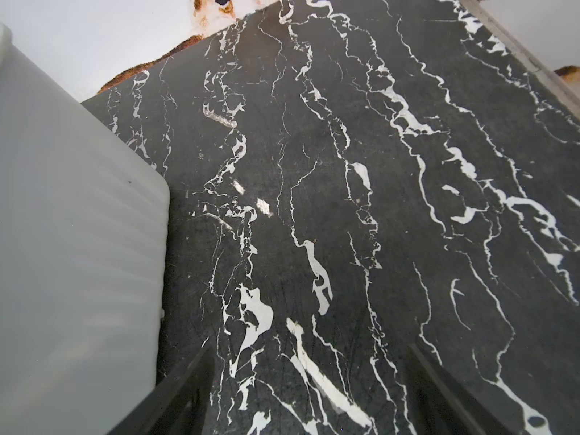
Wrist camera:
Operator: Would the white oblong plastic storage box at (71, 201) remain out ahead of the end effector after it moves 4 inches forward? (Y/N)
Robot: N
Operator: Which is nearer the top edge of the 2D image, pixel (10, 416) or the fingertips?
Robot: the fingertips
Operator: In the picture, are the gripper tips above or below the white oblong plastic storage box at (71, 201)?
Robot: below
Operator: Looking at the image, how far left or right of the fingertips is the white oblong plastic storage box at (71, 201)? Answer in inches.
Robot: 5.4 inches to the left
